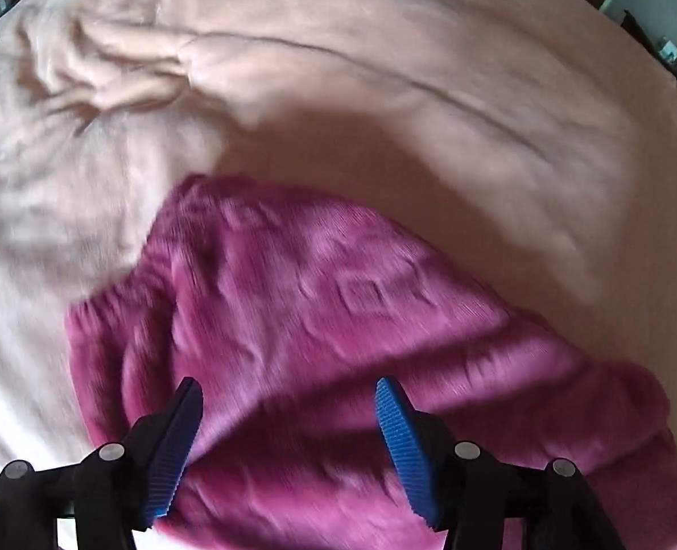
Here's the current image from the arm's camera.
Looking at this photo, what's the depth of point <105, 206>? Roughly is fine. Tell me briefly. Answer: Around 23 cm.
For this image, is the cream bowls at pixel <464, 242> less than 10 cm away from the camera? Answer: I'd need a view that shows the cream bowls, and this one doesn't.
I want to know how far point <453, 189> is from the camera. Roughly is fine. Tell me briefly. Answer: Depth: 25 cm.
